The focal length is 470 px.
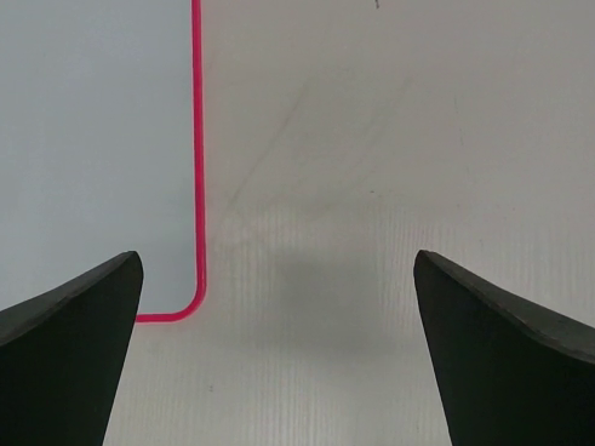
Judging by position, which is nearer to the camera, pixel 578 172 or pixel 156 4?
pixel 578 172

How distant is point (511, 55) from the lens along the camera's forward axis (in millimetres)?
343

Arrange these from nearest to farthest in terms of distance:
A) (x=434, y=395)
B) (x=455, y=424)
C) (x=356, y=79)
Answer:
(x=455, y=424) → (x=434, y=395) → (x=356, y=79)

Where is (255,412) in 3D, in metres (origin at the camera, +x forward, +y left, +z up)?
(0.335, 0.030, -0.133)

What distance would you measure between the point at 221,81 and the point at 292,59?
5.7 cm

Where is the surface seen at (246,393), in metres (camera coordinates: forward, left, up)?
(0.336, 0.036, -0.120)

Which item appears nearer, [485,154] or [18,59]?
[485,154]

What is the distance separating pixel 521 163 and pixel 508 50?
83mm

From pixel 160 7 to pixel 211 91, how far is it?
0.273 feet

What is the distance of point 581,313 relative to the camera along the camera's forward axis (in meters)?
0.324

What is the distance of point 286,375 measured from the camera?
335mm

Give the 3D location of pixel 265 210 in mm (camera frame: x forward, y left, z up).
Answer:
(347, 23, 10)

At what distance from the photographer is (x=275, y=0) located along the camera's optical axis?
361 mm

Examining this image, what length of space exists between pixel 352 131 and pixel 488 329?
10.33 inches

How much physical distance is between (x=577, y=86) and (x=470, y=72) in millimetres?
74

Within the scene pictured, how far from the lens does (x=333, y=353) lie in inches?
13.15

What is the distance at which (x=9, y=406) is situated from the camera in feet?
0.257

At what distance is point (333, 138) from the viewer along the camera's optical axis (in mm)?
348

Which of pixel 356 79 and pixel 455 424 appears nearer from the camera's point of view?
pixel 455 424

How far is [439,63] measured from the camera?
1.136 ft

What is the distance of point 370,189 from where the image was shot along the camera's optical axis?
342 mm

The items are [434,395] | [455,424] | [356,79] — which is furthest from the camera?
[356,79]

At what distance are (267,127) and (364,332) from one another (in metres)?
0.164
